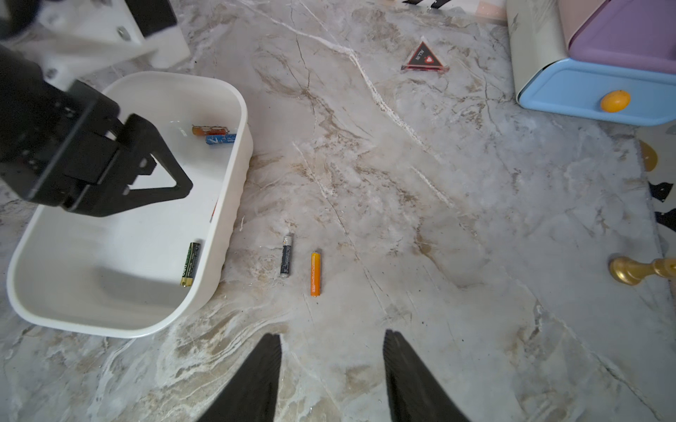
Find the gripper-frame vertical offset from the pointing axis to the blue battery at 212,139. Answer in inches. The gripper's vertical error to the blue battery at 212,139, expressed in its own frame, is 1.1 inches up.
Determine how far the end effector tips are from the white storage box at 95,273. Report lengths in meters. Around 0.306 meters to the white storage box at 95,273.
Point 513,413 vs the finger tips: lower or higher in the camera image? Point 513,413 is lower in the camera image.
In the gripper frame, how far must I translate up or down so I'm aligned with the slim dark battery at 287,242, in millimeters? The TCP, moving up or down in the end effector's frame to center on the slim dark battery at 287,242, needs to go 62 millimeters down.
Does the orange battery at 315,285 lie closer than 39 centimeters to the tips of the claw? yes
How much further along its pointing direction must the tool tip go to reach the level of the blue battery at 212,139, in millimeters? I'd say 245 millimeters.
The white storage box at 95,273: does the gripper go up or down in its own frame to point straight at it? In the gripper frame, the vertical direction toward the white storage box at 95,273 is down.
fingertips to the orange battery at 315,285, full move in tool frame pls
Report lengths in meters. The fingertips will meet the orange battery at 315,285 after a gripper-frame move of 0.020 meters left, 0.091 meters down and 0.129 meters forward.
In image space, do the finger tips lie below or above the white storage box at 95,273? The finger tips appear below the white storage box at 95,273 in the camera image.
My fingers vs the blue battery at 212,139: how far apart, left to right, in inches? Roughly 6.2 inches left.
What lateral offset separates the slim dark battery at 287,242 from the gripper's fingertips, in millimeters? Estimate: 53 millimeters left.
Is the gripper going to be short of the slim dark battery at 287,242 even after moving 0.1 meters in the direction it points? yes
